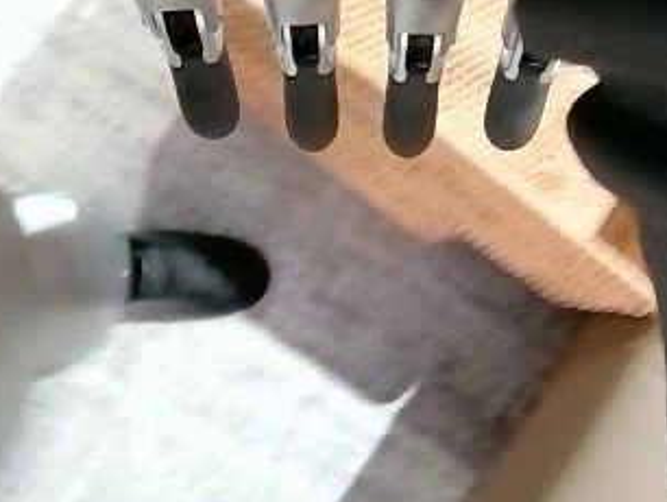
Prompt: From the camera, how far is pixel [312, 326]? Use a full sentence.
Response: The distance between the lens and pixel [312, 326] is 56.2cm.

Prompt: What's the z-distance of pixel [432, 223] from the camera? Use a full sentence.
Response: The estimated depth of pixel [432, 223] from the camera is 52.2cm.

Prompt: Estimate the distance between the camera and pixel [186, 345]. Use a full sentence.
Response: The estimated depth of pixel [186, 345] from the camera is 54.2cm.

Prompt: Depth estimate for pixel [367, 476], please. Use a full sentence.
Response: From the viewpoint of this photo, pixel [367, 476] is 55.9cm away.

Prompt: Estimate depth: pixel [267, 393]. Use a full sentence.
Response: The depth at pixel [267, 393] is 55.0cm.

Prompt: how far is it pixel [432, 223] to pixel [197, 171]
Use a full sentence.
Response: The estimated distance from pixel [197, 171] to pixel [432, 223] is 19.5cm.

Prompt: How far away from the viewer does pixel [428, 234] sit? Use a full sentence.
Response: From the lens, pixel [428, 234] is about 55.1cm away.

